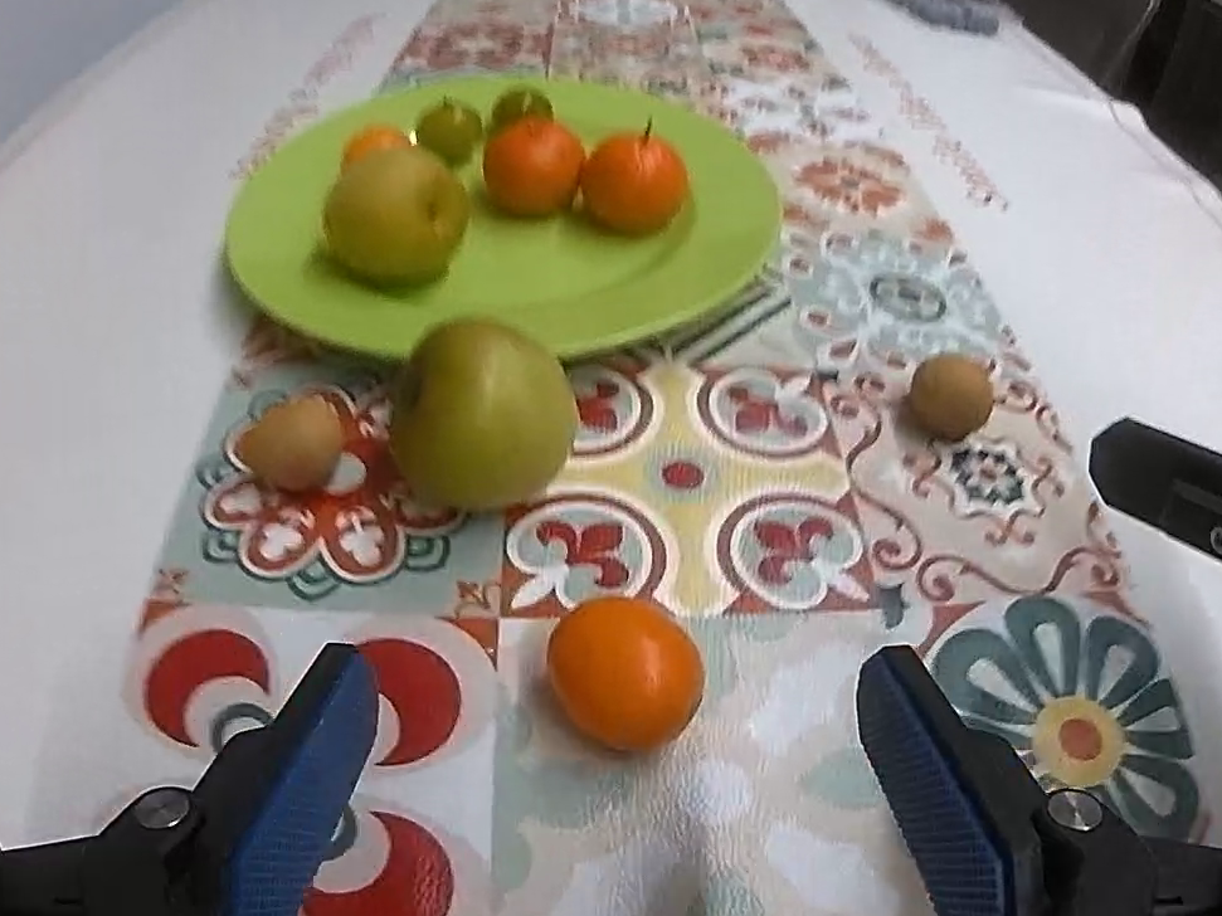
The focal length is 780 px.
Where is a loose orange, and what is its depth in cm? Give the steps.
Location: (627, 673)
Opposite edges: (564, 614), (681, 732)
Span in pixels = √((681 - 564)² + (732 - 614)²) = 166 px
Physical span ≈ 3.5 cm
Distance from the camera = focal length · physical span / span in pixels = 780 · 3.5 / 166 = 16.4 cm
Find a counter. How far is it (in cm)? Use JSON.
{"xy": [32, 378], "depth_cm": 23.6}
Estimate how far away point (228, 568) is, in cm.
19.1
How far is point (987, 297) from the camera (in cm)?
29.6
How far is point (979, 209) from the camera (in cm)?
34.8
